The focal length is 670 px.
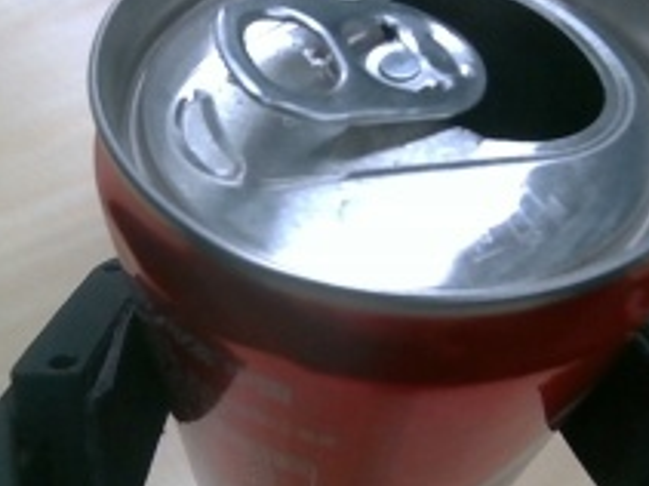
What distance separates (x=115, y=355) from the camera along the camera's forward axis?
75 mm

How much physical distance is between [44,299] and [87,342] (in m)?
0.164

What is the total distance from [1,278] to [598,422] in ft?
0.662

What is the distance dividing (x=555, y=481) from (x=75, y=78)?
249 millimetres

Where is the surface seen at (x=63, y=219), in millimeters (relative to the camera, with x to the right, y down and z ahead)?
(-97, -9, 244)

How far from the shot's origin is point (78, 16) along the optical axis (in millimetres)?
323

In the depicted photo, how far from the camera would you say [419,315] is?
55mm

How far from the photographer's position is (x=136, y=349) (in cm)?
8.1

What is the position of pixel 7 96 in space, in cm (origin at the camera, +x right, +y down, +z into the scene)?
(-13.6, -6.3, 28.1)

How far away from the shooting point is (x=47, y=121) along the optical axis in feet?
0.902

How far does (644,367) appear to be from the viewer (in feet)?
0.254

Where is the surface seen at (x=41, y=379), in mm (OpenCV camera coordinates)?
(-29, 14, 67)

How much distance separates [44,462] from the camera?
6.8 cm

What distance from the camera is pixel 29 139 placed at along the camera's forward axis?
0.876 feet

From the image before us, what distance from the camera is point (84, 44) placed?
0.310 m

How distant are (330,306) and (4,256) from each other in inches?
8.25
